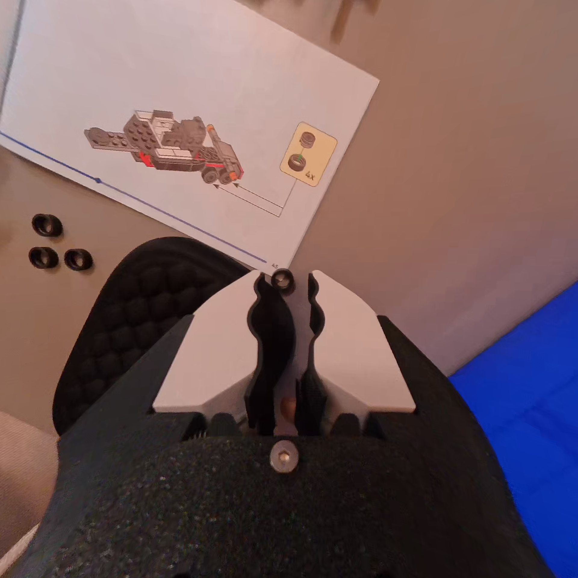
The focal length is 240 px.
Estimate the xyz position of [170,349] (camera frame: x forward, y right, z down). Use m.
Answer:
(0.079, -0.039, 0.019)

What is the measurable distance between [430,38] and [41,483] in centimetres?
40.7

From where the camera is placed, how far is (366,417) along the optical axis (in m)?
0.063

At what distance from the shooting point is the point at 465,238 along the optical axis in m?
0.149

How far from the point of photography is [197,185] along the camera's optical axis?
0.150 m

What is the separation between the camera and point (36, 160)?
0.485 feet

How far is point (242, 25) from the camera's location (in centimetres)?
13.2

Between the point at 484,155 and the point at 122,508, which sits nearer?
the point at 122,508

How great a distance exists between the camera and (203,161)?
0.147 m

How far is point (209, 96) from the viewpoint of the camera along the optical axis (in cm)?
13.9

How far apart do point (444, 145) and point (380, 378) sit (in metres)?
0.143

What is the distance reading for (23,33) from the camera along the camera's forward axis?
136 millimetres

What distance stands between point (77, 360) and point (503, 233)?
27.8cm

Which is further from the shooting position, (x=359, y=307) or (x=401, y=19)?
(x=401, y=19)

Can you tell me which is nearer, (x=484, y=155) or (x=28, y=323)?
(x=484, y=155)

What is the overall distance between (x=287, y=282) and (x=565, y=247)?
0.170m

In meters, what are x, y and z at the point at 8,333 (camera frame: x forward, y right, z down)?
(0.177, -0.205, 0.032)
